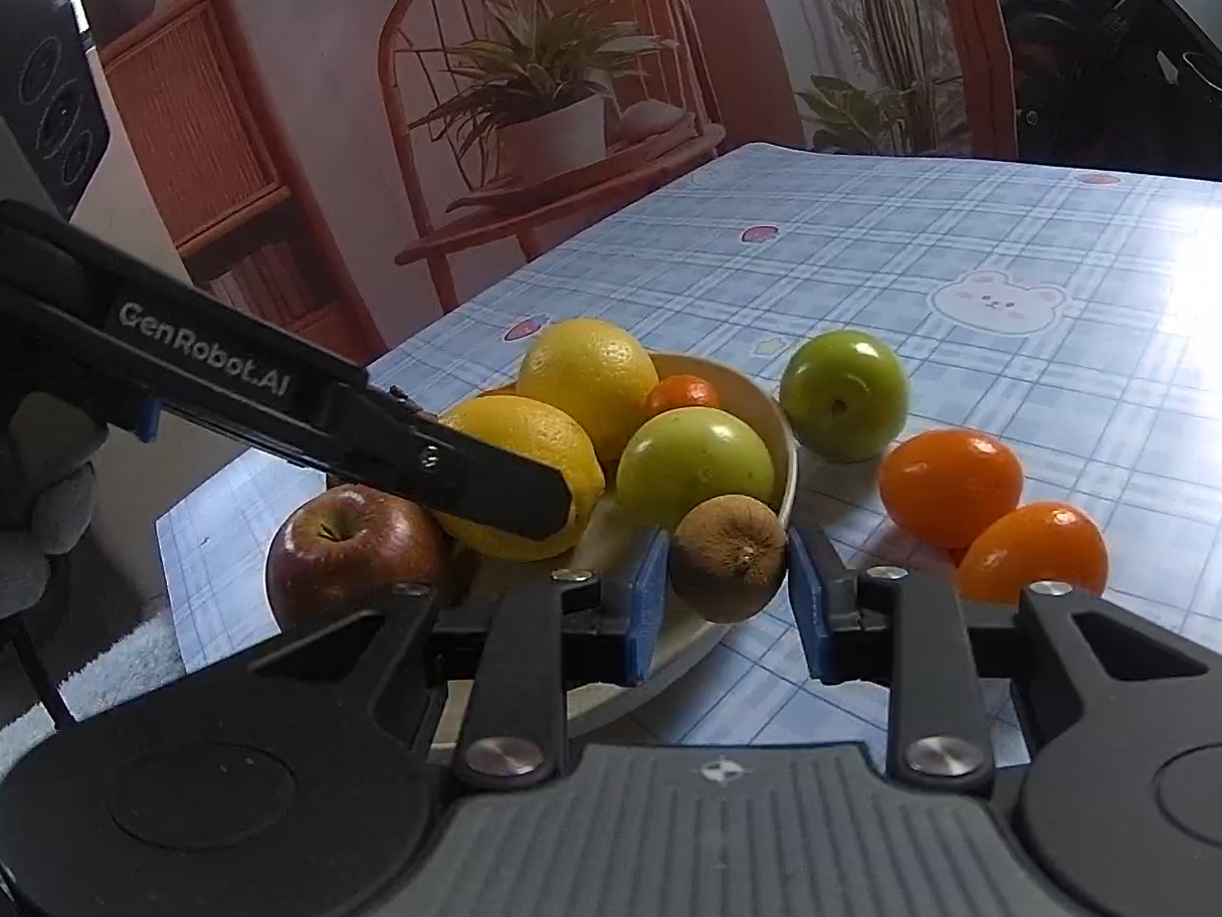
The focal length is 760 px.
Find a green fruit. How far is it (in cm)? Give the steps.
Position in the image: (841, 393)
Opposite edges: (809, 447), (882, 342)
Span in pixels = √((882 − 809)² + (447 − 342)²) = 128 px
Actual span ≈ 4.3 cm
Distance = focal length × actual span / span in pixels = 760 × 4.3 / 128 = 25.5 cm
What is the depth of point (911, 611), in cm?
8.9
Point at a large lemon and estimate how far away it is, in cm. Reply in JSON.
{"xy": [535, 429], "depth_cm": 23.8}
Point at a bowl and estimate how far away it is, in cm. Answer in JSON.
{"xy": [685, 638], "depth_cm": 18.7}
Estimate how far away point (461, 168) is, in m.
0.90
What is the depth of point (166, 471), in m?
1.10
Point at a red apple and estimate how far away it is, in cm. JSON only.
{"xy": [345, 543], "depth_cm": 20.5}
